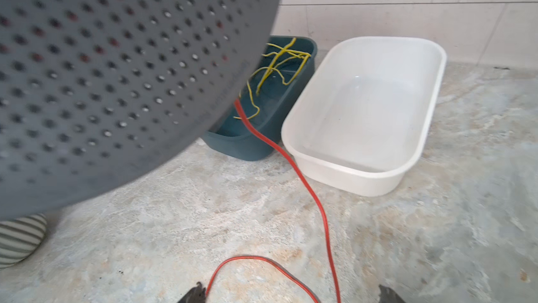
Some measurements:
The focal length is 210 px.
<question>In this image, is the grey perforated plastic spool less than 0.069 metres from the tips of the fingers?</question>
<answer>No</answer>
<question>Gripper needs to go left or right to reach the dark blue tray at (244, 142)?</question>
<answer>Left</answer>
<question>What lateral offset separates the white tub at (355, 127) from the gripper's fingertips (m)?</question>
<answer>Right by 0.106 metres</answer>
